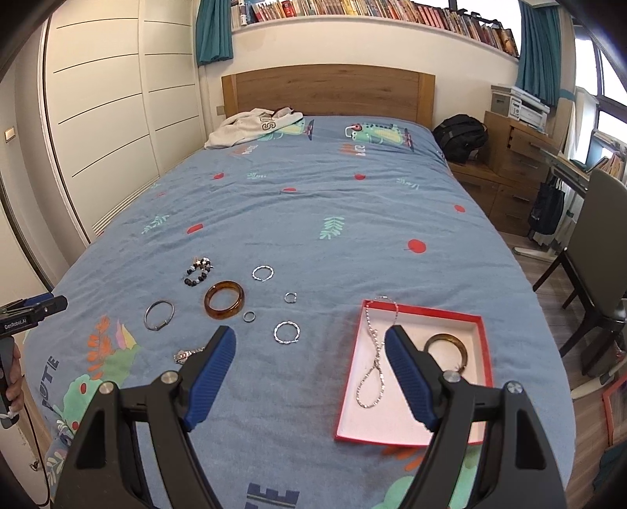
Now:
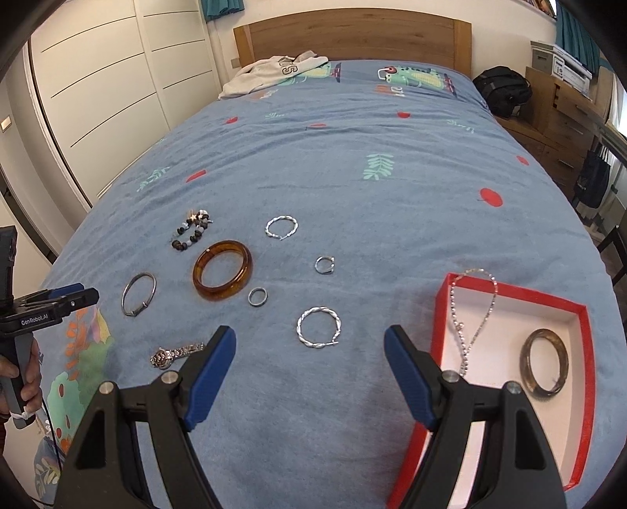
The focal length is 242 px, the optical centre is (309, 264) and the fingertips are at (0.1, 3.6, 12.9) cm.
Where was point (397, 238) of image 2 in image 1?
[337, 280]
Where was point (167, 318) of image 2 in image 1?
[186, 330]
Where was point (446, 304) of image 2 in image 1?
[360, 318]
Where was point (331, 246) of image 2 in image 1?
[294, 286]
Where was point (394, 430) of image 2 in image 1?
[333, 389]
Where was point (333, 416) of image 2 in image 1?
[296, 380]
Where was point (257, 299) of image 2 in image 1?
[249, 317]
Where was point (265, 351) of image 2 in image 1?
[255, 346]
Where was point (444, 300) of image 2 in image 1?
[360, 316]
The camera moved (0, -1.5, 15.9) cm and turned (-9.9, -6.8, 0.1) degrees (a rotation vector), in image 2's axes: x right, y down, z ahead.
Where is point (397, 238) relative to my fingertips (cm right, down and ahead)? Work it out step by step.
Match in image 1: (337, 280)
Lens distortion: too large to triangulate
Depth ~ 26.6 cm
Right of the camera ~ 10.1 cm
Down from the camera ~ -3.0 cm
Offset = (right, down, depth) - fingertips = (10.1, -3.0, 26.6) - (0.1, 3.6, 12.9) = (10.0, -6.6, 13.7) cm
Between the fingers? no
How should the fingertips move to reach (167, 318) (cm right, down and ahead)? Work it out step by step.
Match in image 1: (186, 330)
Lens distortion: significant, but it mostly cancels in the depth
With the camera's turn undone = (186, 330) rotated by (9.9, 6.8, -0.1) degrees = (223, 285)
Disparity in x = 223 - 167 = 56 px
Pixels from centre = 223 - 309 = -86 px
Depth = (focal length * move right - pixels from centre * move ahead) / disparity = (242 * 0 - (-86) * 15.9) / 56 = (0 - (-1367.4)) / 56 = 1367.4 / 56 = 24.4 cm
Right of the camera ~ -16.8 cm
Down from the camera ~ 6.5 cm
Offset = (right, down, depth) - fingertips = (-16.8, 6.5, 24.4) - (0.1, 3.6, 12.9) = (-16.9, 2.9, 11.5) cm
Between the fingers? no
